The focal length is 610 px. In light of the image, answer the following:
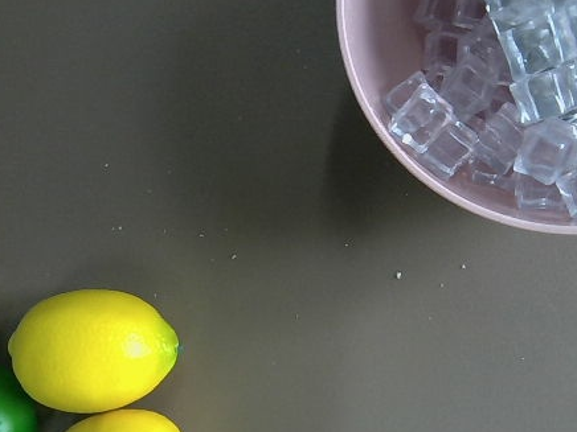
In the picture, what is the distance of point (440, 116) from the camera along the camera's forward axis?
28.3 centimetres

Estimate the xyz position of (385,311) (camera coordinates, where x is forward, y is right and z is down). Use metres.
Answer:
(0.351, 0.056, 0.055)

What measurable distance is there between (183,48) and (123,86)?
1.72 inches

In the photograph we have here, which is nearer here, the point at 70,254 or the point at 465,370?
the point at 465,370

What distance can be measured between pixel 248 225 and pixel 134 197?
0.239 feet

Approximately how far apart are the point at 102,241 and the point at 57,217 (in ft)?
0.108

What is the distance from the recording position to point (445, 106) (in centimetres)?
28.5

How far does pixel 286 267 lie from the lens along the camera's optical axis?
1.187 feet

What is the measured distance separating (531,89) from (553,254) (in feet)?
0.375

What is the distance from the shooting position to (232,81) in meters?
0.373

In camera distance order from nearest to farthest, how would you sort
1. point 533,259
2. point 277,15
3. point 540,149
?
point 540,149 → point 533,259 → point 277,15

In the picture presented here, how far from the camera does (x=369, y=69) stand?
287mm

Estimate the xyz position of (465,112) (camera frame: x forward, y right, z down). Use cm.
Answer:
(28.8, 8.4, -4.9)

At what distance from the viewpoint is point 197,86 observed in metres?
0.377

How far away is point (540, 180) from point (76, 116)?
27.5 centimetres

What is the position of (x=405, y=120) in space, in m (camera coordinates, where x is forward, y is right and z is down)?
(0.287, 0.055, -0.045)

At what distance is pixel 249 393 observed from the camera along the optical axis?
1.188 ft

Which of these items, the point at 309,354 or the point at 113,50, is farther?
the point at 113,50

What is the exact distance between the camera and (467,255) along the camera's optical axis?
0.344 meters

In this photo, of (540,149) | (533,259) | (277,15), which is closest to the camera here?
(540,149)

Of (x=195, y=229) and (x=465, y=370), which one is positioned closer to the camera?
(x=465, y=370)

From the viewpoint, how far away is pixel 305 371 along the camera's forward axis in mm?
357

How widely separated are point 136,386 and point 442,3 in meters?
0.259
